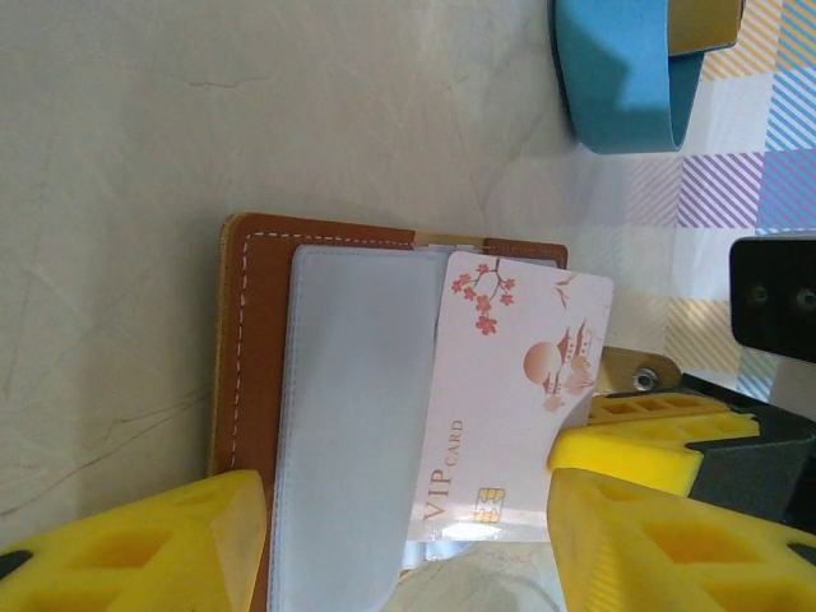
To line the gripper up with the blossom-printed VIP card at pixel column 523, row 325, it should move 3.4cm to the right and 0.5cm up.
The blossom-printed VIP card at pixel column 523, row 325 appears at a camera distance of 14.3cm.
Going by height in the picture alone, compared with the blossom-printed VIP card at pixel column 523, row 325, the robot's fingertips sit lower.
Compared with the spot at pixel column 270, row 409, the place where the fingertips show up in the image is lower.
